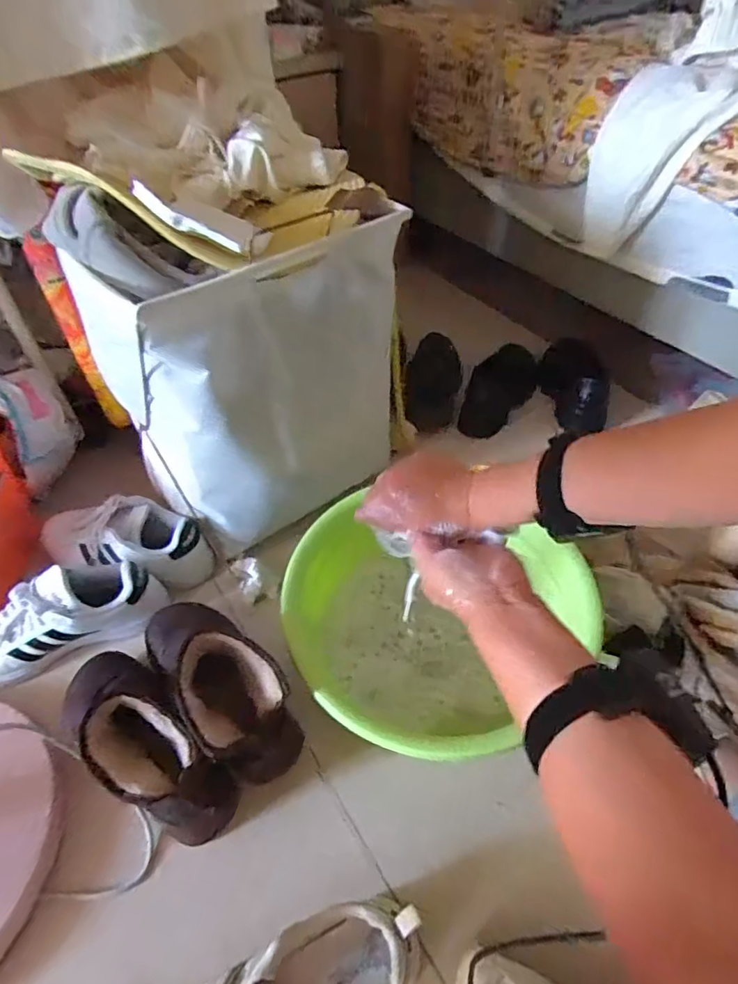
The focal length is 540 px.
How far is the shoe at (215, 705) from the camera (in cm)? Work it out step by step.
Edge pixels: (178, 602), (277, 778)
Physical size parallel to the image plane ≈ 23.7 cm
Size in pixels = sqrt((277 - 178)^2 + (778 - 602)^2) = 202 px
Distance = focal length * physical size / size in pixels = 540 * 23.7 / 202 = 63.4 cm
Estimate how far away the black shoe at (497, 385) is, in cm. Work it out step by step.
Edge pixels: (530, 352), (458, 431)
Physical size parallel to the image plane ≈ 21.1 cm
Size in pixels = sqrt((530 - 458)^2 + (431 - 352)^2) = 107 px
Distance = focal length * physical size / size in pixels = 540 * 21.1 / 107 = 106.5 cm
